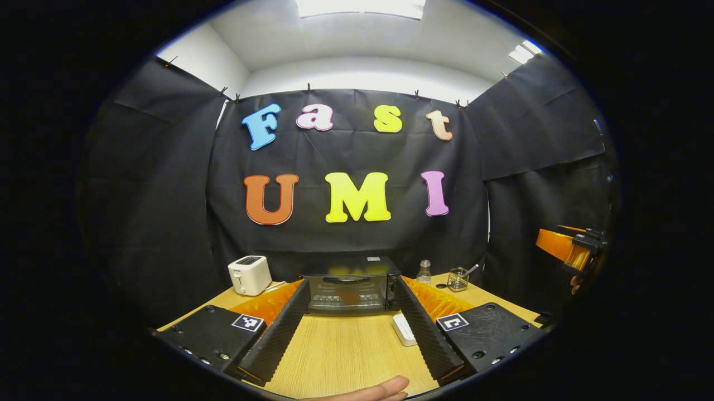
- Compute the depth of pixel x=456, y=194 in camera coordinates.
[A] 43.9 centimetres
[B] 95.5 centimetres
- [B] 95.5 centimetres
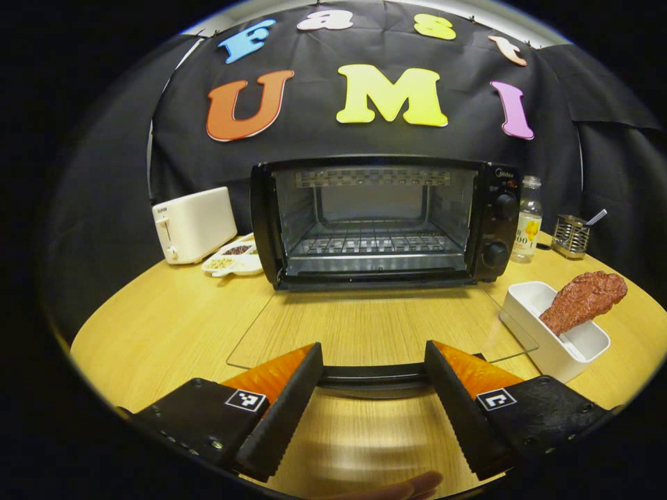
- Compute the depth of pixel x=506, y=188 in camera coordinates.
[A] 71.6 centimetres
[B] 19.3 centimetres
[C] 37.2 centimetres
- [B] 19.3 centimetres
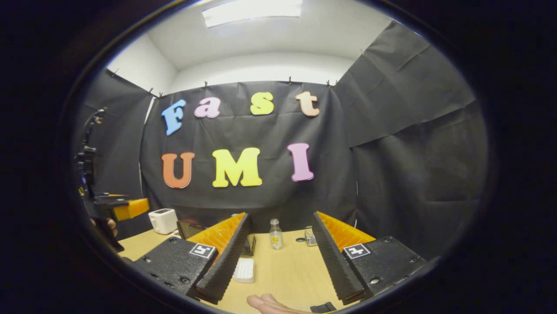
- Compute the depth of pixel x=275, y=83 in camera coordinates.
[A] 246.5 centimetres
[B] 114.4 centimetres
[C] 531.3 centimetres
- [B] 114.4 centimetres
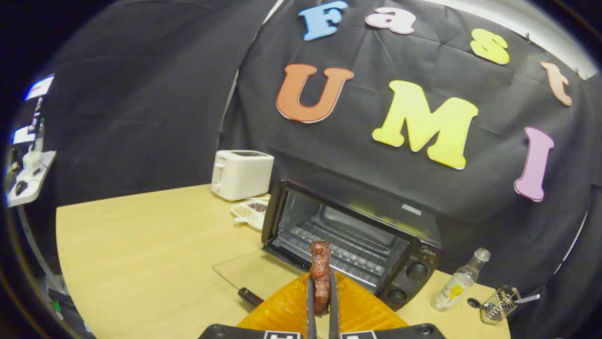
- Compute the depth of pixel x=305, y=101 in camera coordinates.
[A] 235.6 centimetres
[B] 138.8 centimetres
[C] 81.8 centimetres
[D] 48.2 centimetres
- [C] 81.8 centimetres
